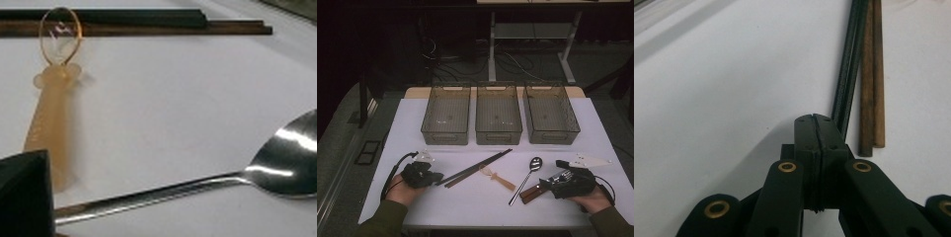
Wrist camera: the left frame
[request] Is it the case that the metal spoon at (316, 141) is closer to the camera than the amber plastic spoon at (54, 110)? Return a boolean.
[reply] true
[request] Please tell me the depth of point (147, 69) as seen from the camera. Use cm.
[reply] 22.5 centimeters
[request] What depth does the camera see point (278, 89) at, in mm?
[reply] 190 millimeters
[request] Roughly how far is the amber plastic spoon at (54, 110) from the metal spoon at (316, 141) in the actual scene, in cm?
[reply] 12.4 centimeters
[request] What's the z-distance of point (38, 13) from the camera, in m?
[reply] 0.284 meters
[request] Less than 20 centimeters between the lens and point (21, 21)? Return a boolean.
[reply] false
